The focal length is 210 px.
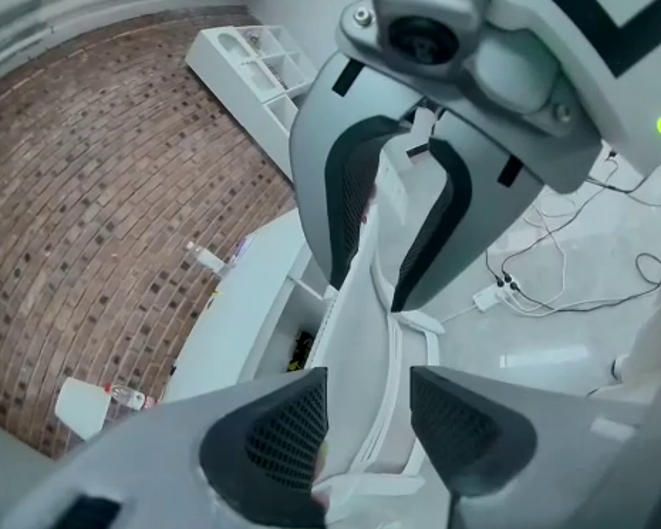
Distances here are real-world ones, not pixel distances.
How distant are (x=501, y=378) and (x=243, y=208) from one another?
5.415 feet

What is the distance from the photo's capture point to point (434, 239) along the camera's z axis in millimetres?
101

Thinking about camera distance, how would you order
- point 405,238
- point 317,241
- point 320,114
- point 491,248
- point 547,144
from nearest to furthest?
1. point 547,144
2. point 320,114
3. point 317,241
4. point 491,248
5. point 405,238

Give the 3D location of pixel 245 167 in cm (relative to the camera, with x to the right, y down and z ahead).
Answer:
(-60.4, -66.4, 140.6)

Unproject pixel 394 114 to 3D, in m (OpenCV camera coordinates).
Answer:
(0.026, -0.068, 0.082)

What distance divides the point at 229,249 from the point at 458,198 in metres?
1.35

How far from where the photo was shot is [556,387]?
17.78 inches

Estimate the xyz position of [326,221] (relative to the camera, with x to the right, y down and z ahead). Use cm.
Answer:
(-0.3, -2.3, 11.6)

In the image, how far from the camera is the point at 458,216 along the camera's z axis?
0.09 metres

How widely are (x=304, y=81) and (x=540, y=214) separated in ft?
6.64

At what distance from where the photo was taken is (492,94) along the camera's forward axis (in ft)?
0.19

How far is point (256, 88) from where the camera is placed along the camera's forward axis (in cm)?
114.6

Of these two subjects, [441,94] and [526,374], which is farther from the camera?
[526,374]

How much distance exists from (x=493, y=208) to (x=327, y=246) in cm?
8.9

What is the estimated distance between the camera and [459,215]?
0.297ft

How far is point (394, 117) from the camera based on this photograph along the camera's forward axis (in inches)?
3.26

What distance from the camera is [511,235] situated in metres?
0.93

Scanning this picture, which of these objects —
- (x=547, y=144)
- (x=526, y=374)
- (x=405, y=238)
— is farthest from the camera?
(x=405, y=238)

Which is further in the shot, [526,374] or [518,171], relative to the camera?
[526,374]

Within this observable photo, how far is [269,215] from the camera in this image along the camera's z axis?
59.44 inches

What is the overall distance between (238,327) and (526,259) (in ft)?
4.17

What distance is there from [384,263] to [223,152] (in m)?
1.33

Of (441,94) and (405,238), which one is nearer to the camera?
(441,94)
